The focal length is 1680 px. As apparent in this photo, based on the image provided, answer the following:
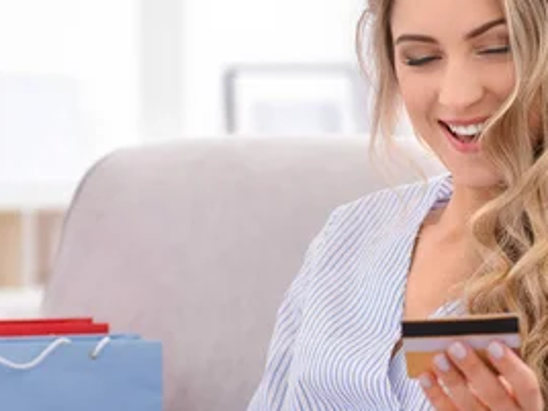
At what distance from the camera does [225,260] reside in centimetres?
192

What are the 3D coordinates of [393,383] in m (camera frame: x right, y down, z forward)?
(0.11, 0.17, 1.58)

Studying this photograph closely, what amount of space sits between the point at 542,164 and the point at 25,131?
445 cm

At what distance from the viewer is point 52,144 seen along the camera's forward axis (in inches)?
232

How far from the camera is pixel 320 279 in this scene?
1725 mm

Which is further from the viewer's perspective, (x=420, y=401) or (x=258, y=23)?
(x=258, y=23)

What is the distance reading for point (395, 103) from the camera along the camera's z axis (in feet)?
5.73

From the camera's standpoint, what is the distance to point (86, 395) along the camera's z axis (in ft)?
5.71

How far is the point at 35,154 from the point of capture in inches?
230

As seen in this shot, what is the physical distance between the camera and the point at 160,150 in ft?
6.73

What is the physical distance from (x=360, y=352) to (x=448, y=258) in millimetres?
132

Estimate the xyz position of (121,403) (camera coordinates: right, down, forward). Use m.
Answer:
(-0.16, 0.21, 1.75)

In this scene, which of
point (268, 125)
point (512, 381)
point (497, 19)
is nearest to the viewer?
point (512, 381)

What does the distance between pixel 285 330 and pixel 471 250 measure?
23cm

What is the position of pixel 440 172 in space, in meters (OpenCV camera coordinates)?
(0.19, -0.04, 1.91)

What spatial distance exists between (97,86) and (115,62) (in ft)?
0.39

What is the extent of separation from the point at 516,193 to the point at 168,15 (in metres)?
4.57

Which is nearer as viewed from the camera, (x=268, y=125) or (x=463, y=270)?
(x=463, y=270)

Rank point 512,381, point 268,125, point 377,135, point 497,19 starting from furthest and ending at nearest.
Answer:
point 268,125 → point 377,135 → point 497,19 → point 512,381

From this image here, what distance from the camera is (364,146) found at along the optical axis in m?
1.97

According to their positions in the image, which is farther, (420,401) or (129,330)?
(129,330)

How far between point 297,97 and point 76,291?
4.28 meters

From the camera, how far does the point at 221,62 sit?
6322mm
